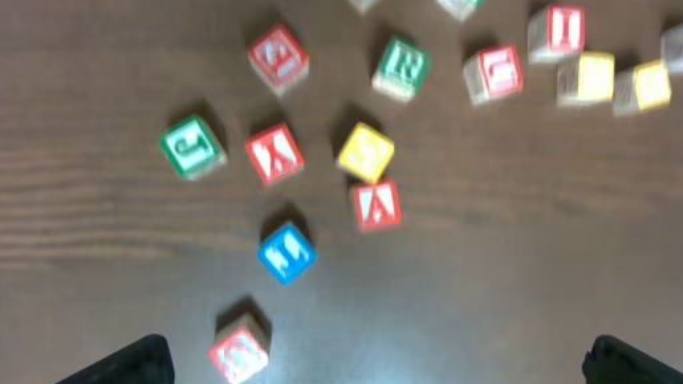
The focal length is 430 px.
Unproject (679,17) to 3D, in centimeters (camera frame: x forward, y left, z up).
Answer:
(35.6, -29.6, 15.3)

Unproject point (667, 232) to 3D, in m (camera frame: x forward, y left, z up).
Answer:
(0.358, -0.291, -0.036)

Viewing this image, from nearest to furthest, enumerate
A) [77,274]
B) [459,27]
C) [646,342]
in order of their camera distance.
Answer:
[77,274]
[459,27]
[646,342]

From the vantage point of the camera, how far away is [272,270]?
0.959 ft

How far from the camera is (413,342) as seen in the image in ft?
1.097

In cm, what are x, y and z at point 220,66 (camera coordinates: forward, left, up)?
(31.7, 8.5, 8.9)

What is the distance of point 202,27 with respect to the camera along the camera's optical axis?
31.6cm

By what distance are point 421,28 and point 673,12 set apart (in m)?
0.230

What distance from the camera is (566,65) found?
0.331m

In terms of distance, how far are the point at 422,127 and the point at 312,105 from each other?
8.6 cm

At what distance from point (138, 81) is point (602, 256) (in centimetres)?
39.0

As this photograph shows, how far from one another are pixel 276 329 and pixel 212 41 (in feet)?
0.700

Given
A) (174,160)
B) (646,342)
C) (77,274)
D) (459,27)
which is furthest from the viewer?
(646,342)

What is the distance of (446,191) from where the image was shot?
1.101 feet

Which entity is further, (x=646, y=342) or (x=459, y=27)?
(x=646, y=342)

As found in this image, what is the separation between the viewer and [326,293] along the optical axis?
0.327 m

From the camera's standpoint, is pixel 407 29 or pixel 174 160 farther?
pixel 407 29

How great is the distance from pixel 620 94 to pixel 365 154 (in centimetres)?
22.4

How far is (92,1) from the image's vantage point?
0.308 m

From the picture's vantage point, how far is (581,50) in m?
0.347

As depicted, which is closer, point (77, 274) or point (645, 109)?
point (77, 274)

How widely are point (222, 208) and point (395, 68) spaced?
0.520ft

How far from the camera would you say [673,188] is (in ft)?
1.174
